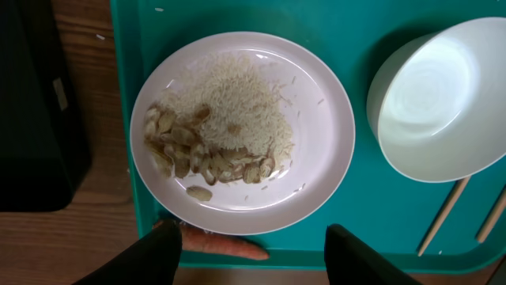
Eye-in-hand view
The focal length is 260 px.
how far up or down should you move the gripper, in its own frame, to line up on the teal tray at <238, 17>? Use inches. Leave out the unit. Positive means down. -2.9
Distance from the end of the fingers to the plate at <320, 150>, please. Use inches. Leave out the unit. 6.2
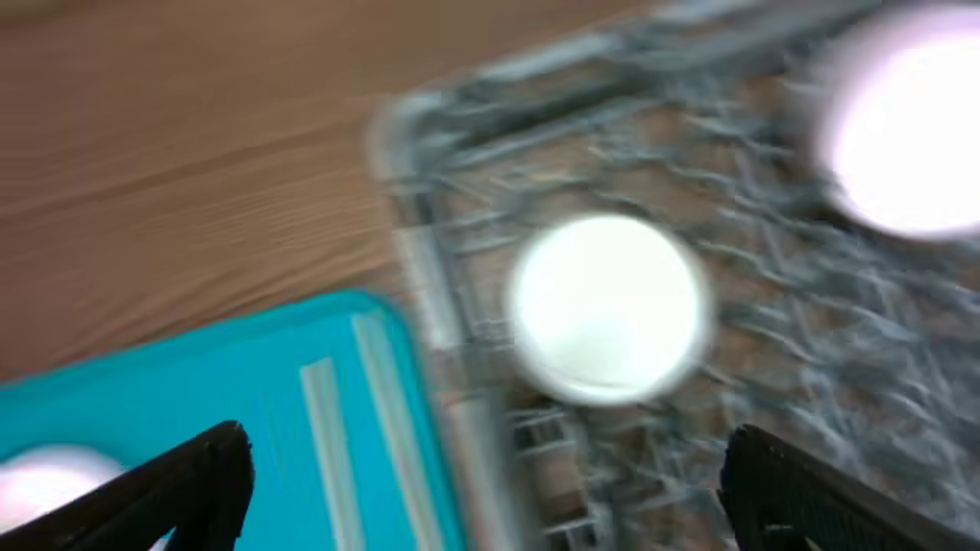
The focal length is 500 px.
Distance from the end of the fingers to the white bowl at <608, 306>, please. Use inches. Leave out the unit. 6.7
